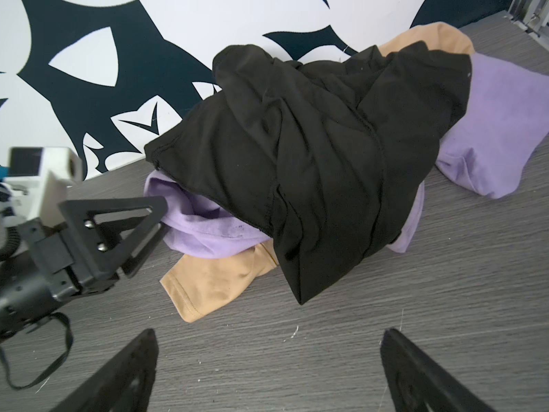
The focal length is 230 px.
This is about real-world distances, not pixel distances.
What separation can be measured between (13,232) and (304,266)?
244mm

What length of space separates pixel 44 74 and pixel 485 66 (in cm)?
57.5

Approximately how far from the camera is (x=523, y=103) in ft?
0.749

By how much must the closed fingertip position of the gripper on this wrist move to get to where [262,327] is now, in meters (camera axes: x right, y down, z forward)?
(-0.010, 0.064, 0.139)

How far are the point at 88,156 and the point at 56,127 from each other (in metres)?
0.069

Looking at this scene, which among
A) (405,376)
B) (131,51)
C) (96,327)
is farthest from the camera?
(131,51)

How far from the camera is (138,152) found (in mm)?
475

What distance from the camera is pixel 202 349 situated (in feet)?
0.800

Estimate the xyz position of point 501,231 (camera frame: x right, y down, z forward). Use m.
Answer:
(0.198, 0.021, 0.203)

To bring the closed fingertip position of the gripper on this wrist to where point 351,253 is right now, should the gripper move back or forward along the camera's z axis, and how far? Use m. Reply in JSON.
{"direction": "forward", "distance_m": 0.096}

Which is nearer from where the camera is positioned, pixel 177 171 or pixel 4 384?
pixel 177 171

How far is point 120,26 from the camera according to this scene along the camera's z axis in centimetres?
30.8

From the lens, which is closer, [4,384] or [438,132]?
[438,132]

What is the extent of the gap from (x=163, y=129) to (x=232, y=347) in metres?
0.378

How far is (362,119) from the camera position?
21.1 cm

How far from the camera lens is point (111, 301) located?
0.314 meters

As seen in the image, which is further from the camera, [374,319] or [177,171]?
[177,171]

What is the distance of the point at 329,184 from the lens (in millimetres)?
196

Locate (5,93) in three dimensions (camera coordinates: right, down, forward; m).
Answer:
(-0.425, -0.168, 0.360)

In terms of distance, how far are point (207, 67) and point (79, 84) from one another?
0.669 feet

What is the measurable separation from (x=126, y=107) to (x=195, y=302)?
339 mm

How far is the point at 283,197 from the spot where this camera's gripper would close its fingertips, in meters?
0.140

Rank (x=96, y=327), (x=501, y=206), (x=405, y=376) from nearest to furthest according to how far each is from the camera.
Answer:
(x=405, y=376), (x=501, y=206), (x=96, y=327)

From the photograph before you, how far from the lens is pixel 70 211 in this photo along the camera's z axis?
7.19 inches

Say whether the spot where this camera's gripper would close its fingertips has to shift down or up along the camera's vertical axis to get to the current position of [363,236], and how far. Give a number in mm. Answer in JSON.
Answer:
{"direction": "up", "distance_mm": 28}

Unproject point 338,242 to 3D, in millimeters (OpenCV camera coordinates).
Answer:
(53, 28, 193)

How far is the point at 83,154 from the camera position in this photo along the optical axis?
468 millimetres
